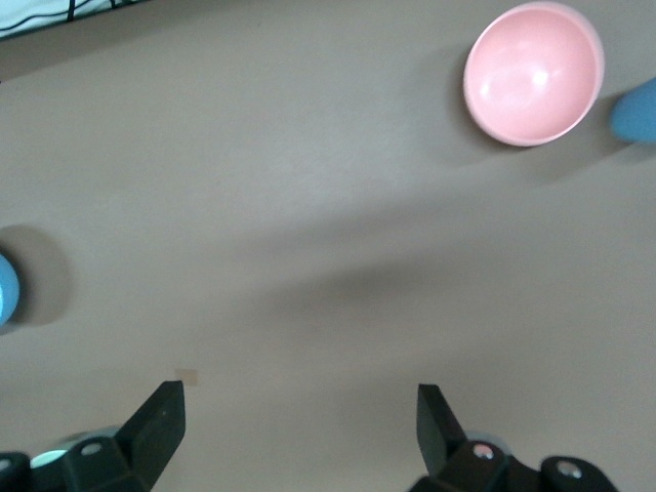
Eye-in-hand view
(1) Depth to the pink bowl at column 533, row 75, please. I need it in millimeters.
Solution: 435
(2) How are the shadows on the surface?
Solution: The shadows are soft and blurry-edged.
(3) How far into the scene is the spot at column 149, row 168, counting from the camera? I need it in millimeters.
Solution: 487
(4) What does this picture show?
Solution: A robot gripper's two black fingers reach in from the bottom over a plain grey surface, with a bowl near the top right and blue objects partly in view at the left and right edges.
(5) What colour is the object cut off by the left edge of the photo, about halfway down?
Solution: It is blue.
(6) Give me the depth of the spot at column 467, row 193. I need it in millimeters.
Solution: 473
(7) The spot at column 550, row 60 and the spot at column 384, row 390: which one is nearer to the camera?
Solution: spot at column 550, row 60
